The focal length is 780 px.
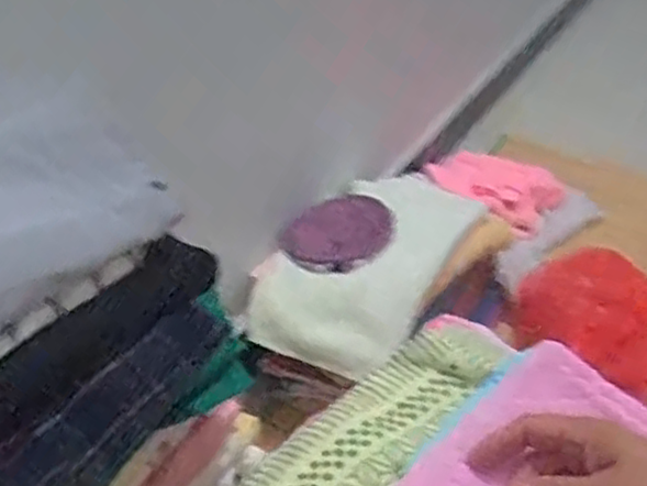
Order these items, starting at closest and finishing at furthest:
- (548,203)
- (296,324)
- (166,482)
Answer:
(166,482) < (296,324) < (548,203)

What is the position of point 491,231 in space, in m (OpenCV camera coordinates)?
(0.223, -0.015, 1.030)

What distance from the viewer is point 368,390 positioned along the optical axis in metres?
0.611

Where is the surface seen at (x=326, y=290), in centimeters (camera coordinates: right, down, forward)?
(0.4, 5.4, 88.2)

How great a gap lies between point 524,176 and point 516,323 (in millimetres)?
323

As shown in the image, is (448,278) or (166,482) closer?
(166,482)

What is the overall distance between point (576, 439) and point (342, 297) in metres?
0.456

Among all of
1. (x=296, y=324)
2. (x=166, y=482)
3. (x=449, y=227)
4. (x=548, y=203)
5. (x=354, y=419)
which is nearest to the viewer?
(x=354, y=419)

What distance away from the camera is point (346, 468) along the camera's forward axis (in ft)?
1.784

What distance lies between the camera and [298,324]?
85.9 centimetres

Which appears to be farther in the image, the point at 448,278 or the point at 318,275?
the point at 448,278

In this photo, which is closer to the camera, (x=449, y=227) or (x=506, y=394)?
(x=506, y=394)

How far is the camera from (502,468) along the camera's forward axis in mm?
473

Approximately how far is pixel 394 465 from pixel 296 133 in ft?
2.831

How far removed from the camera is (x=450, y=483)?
472mm

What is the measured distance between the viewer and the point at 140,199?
0.546 meters

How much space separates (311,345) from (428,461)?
394mm

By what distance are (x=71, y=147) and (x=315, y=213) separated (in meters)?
0.424

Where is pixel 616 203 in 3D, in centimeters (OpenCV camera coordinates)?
(49.3, -6.6, 130.6)

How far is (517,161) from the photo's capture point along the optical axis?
1322mm

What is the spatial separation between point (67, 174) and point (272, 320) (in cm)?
37.3

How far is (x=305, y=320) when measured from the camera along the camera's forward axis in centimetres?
86.0

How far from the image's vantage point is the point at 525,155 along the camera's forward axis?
1350 mm
